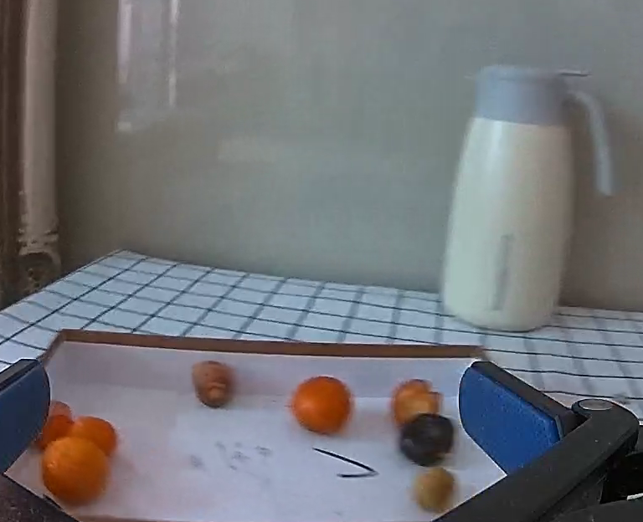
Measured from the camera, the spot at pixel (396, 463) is 40 cm away.
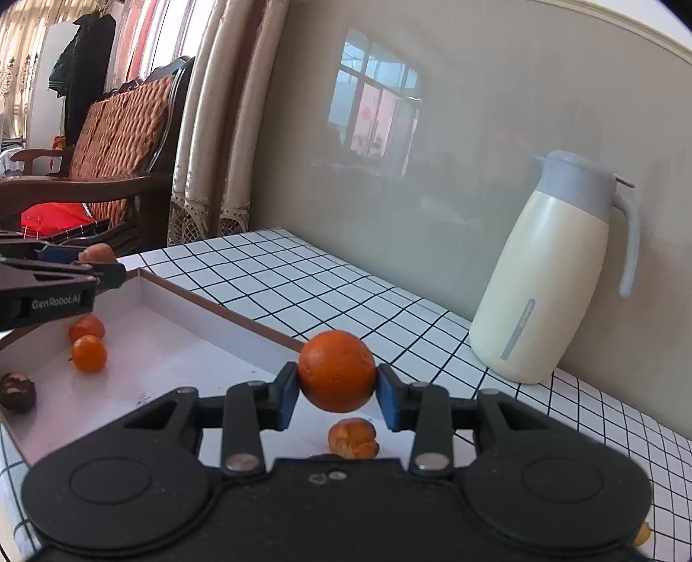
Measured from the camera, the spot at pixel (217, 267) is 45 cm away.
